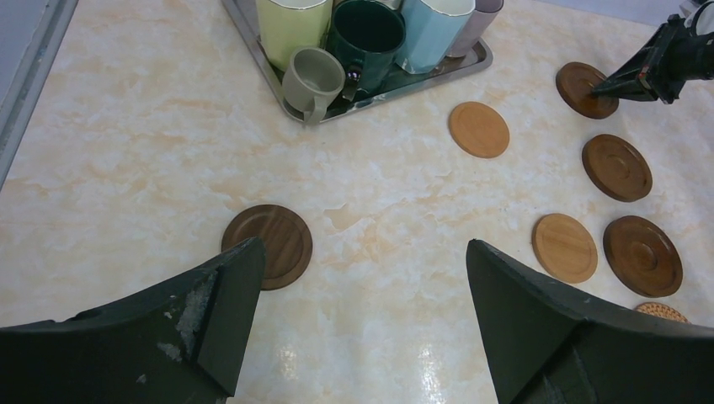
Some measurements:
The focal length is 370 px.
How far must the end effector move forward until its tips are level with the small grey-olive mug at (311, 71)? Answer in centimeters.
around 31.3 cm
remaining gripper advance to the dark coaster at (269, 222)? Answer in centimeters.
around 14.7 cm
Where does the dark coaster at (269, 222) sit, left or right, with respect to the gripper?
left
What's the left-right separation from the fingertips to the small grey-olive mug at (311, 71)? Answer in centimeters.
left 6.2 cm
